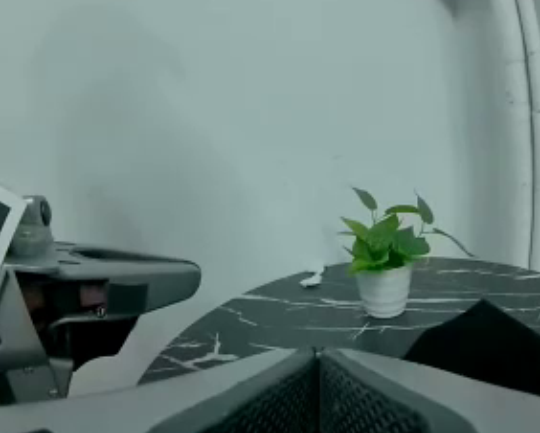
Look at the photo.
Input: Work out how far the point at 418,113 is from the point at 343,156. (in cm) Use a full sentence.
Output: A straight line from the point at 418,113 to the point at 343,156 would be 33.4 cm long.
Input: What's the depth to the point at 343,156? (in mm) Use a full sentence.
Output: The depth of the point at 343,156 is 750 mm.
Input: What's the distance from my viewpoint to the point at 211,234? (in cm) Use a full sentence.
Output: The distance between the lens and the point at 211,234 is 65.4 cm.
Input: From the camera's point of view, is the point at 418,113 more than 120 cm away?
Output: No.
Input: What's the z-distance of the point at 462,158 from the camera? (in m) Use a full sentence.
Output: The distance between the lens and the point at 462,158 is 0.920 m.
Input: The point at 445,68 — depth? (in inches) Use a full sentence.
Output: Measured from the camera, the point at 445,68 is 33.5 in away.
